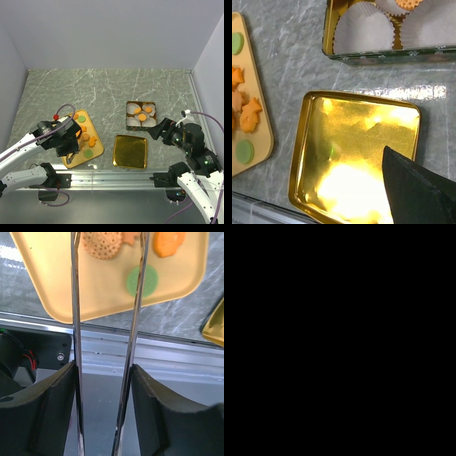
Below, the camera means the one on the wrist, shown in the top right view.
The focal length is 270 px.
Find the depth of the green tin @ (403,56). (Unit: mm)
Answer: Close to 281 mm.
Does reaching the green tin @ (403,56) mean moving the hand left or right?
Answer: The green tin @ (403,56)? right.
